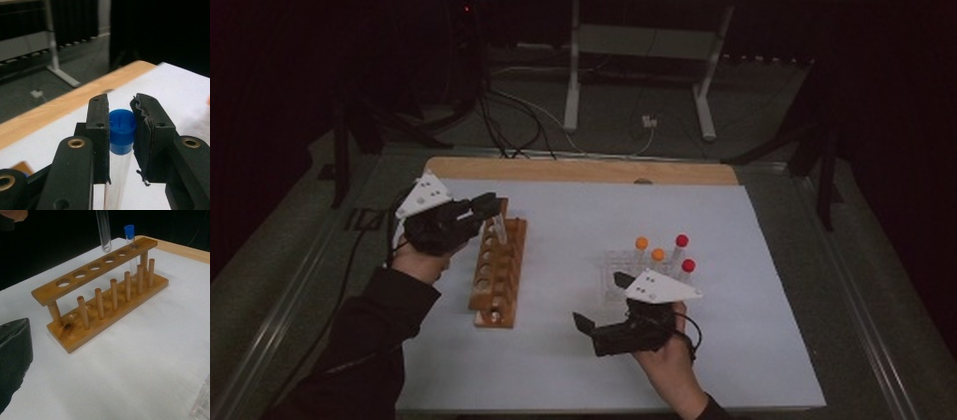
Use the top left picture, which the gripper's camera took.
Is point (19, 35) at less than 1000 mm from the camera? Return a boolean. false
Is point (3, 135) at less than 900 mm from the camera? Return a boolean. true
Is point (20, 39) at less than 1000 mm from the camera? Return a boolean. false
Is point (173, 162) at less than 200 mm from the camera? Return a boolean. true
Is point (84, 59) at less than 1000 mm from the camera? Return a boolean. false
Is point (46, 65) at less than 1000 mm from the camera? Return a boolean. false
